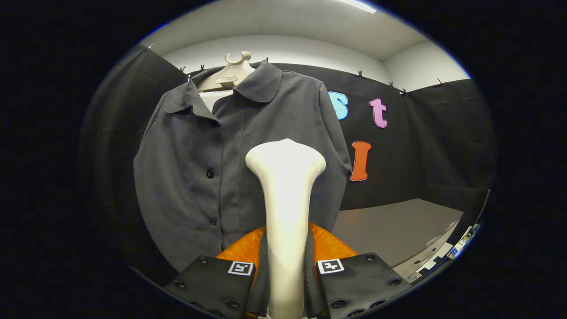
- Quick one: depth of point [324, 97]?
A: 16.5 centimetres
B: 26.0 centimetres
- B
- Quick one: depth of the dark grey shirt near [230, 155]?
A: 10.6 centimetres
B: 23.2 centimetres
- B
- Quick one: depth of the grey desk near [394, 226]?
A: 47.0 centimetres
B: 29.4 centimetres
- B
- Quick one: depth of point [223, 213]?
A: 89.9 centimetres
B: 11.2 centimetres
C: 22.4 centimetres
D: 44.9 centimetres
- C
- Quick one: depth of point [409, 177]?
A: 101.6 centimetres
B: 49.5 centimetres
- A
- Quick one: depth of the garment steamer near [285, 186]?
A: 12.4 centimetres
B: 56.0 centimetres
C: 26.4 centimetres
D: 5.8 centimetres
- A
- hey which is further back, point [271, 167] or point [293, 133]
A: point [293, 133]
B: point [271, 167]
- A
